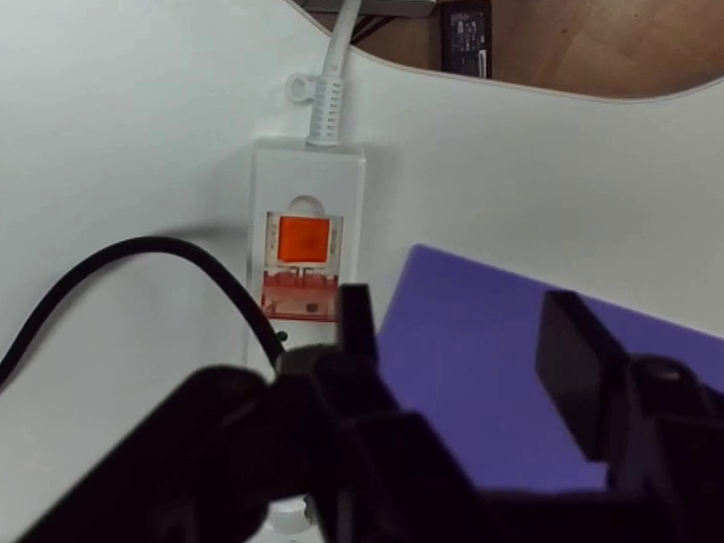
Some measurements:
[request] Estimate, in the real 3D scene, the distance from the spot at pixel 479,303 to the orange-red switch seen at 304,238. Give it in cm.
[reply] 10.8 centimetres
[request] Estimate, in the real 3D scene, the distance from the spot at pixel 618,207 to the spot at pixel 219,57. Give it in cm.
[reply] 20.5 centimetres
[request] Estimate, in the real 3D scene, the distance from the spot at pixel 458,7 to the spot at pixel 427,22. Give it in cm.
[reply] 5.7 centimetres
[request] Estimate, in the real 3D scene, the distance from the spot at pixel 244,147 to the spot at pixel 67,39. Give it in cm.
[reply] 8.9 centimetres
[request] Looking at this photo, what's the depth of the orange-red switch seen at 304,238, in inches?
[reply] 12.3 inches
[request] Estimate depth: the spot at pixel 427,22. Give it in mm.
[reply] 1059 millimetres
